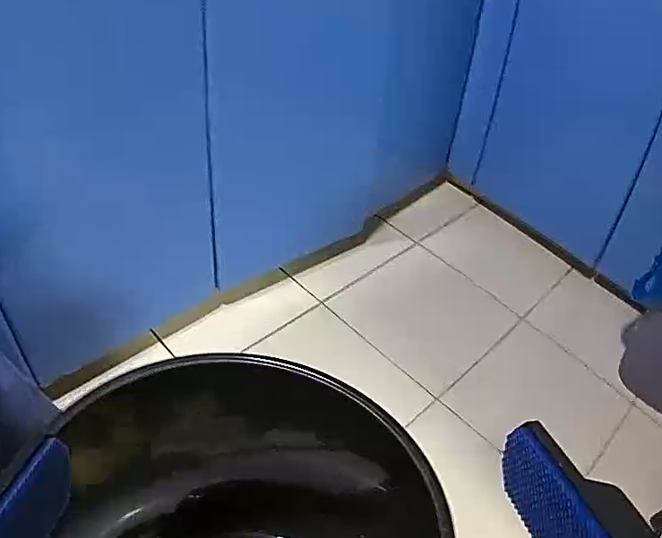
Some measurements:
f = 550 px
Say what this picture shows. A round, glossy black container is seen from above on a pale tiled floor, with blue panels behind it and blue gripper pads at the lower edges.
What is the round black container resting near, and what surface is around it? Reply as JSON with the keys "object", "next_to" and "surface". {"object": "round black container", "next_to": "blue wall panels", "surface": "light tiled floor"}
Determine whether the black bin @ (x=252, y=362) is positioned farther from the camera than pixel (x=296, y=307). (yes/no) no
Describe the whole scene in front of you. You are looking down into a corner where blue panels meet a floor of pale tiles with dark joints. A shiny black container with a round rim fills much of the lower part of the view. Textured blue pads of your gripper show at the lower left and lower right.
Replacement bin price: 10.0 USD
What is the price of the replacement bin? 10.0 USD
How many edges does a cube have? 12 edges
